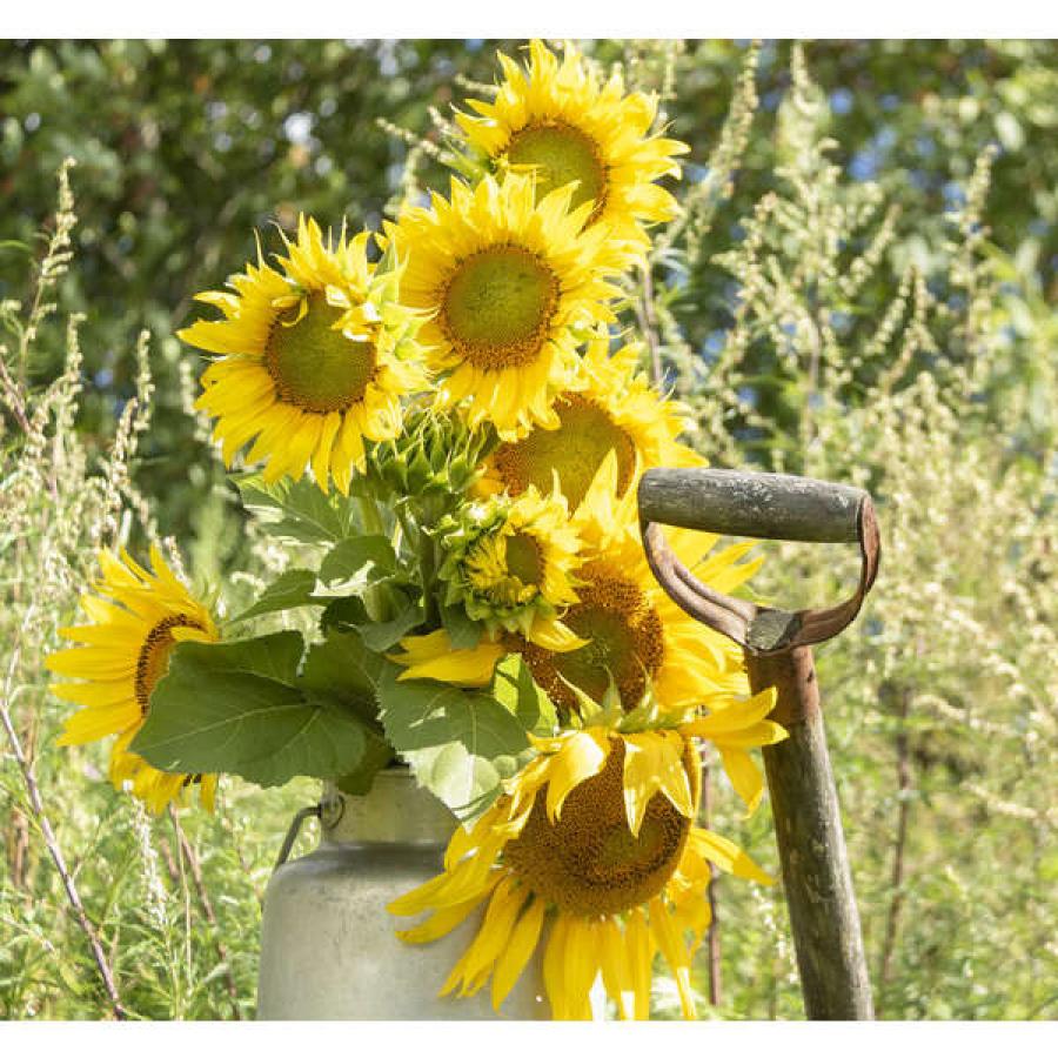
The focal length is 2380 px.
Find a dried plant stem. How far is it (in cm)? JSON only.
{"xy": [898, 851], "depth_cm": 197.2}
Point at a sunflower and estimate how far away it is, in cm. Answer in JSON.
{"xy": [630, 640], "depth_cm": 128.3}
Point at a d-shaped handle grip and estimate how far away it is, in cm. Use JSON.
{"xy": [758, 523], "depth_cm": 120.1}
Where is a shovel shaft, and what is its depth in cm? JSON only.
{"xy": [814, 844], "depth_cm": 125.0}
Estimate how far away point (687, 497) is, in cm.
121.2
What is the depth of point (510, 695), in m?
1.27
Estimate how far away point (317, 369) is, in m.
1.24
